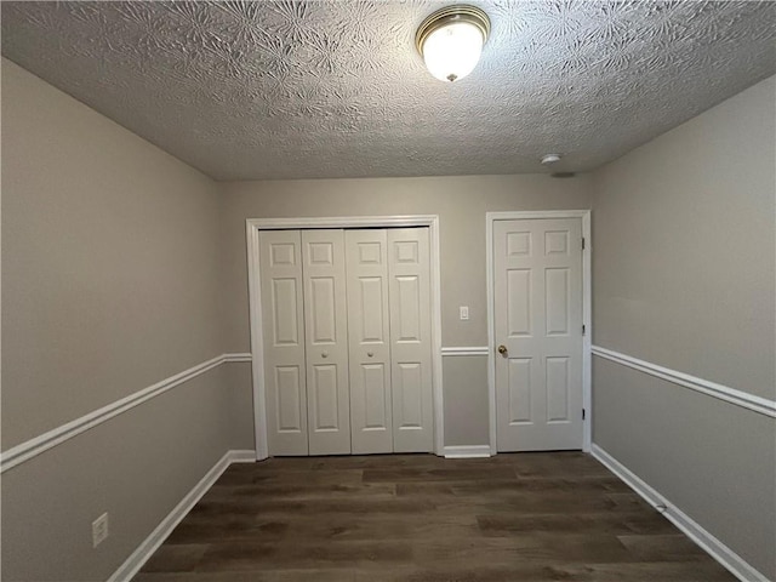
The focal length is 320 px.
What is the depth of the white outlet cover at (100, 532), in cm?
147.0
